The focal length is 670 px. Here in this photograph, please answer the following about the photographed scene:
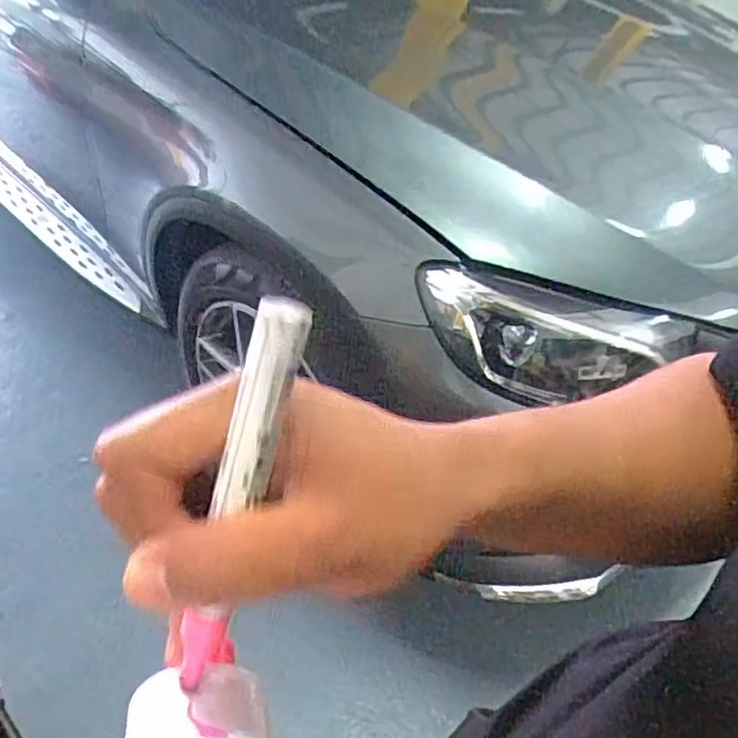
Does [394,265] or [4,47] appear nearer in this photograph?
[394,265]

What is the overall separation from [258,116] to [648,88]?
157.7 centimetres

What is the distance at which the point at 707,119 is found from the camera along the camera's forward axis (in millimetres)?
2373

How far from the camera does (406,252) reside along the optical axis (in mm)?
1139

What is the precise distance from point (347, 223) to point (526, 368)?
0.434 meters

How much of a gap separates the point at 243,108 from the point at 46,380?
1128mm

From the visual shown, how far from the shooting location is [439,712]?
53.42 inches

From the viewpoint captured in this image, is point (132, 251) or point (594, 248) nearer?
point (594, 248)

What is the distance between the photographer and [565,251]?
1.134 meters

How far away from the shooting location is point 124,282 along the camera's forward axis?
1886 millimetres

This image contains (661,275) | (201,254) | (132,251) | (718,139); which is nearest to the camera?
(661,275)

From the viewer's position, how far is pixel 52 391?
1.938 metres

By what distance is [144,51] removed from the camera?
4.423 feet

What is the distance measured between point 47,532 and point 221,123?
3.359ft

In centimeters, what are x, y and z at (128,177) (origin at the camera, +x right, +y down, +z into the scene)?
(-58.8, -47.0, 165.3)

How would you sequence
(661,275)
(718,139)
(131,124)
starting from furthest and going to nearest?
(718,139) > (131,124) > (661,275)

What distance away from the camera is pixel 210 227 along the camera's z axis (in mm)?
1272

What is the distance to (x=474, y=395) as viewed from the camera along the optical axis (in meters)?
1.058

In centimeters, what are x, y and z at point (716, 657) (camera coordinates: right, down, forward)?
(17.6, 14.6, 34.3)

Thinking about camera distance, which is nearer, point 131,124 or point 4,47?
point 131,124

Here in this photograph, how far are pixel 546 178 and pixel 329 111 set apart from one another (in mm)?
1684

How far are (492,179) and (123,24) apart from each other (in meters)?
0.876

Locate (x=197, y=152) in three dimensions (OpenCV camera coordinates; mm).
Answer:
(-357, -450, 1402)
